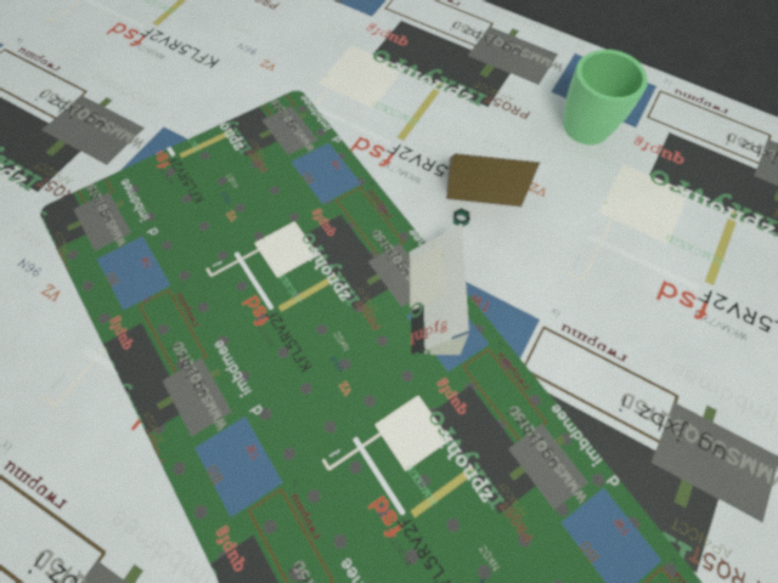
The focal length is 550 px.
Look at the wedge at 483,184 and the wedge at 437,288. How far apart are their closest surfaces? around 4.9 centimeters
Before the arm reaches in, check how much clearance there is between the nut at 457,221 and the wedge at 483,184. around 1.1 centimeters
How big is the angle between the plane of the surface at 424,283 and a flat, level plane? around 50 degrees
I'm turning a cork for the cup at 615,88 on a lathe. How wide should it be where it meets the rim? around 4.8 centimeters
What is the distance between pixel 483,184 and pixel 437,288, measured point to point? around 9.7 centimeters
